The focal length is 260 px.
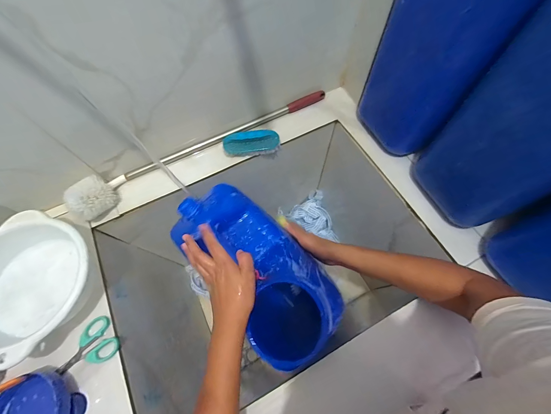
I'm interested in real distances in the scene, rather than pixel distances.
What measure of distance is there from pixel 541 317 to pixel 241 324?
311 millimetres

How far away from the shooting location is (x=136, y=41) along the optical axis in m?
0.375

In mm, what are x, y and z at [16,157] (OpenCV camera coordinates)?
(-433, -82, 428)

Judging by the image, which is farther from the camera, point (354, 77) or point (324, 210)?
point (324, 210)

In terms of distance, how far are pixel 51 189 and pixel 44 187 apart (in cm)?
1.2

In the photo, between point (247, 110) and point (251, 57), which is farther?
point (247, 110)

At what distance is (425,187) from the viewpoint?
0.509m

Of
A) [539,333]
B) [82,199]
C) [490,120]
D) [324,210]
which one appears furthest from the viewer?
[324,210]

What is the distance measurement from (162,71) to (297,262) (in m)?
0.383

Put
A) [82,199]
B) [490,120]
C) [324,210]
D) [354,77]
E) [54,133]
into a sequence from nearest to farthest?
[490,120], [54,133], [82,199], [354,77], [324,210]

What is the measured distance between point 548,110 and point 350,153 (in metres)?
0.355

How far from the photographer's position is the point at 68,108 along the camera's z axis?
40.9 cm

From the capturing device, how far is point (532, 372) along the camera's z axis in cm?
18.3

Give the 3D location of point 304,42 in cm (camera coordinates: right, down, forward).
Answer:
(6.6, -36.8, 57.4)

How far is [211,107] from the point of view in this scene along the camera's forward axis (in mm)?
513

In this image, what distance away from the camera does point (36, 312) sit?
1.390 ft

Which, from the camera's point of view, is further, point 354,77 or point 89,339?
point 354,77

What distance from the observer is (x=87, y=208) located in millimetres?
482

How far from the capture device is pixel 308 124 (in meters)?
0.620

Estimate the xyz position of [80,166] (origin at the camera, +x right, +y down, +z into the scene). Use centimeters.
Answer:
(-37.7, -7.9, 49.6)

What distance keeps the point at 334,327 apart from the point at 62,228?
1.552 ft

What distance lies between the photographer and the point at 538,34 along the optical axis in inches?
10.94

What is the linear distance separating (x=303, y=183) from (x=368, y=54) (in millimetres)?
455
